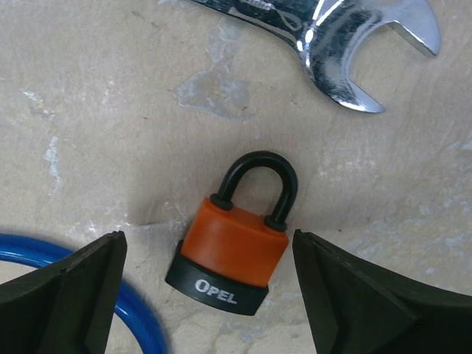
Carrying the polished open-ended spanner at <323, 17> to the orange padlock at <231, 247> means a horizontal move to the left in the frame.
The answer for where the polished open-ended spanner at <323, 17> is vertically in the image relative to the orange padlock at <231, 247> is up.
